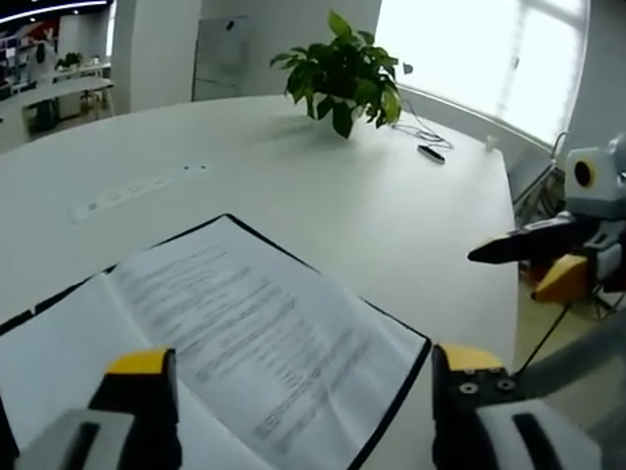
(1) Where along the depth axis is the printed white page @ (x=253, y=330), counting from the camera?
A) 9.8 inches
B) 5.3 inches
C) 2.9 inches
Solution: A
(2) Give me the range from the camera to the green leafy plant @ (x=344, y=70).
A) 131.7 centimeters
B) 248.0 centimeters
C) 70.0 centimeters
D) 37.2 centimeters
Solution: C
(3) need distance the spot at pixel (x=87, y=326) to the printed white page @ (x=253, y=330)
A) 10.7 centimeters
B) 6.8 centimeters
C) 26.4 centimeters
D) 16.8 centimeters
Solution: D
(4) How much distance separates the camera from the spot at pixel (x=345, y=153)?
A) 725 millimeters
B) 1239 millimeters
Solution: A
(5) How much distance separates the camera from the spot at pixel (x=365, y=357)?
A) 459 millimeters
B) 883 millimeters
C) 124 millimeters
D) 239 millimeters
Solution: D
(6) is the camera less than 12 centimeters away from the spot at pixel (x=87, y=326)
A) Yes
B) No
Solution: B
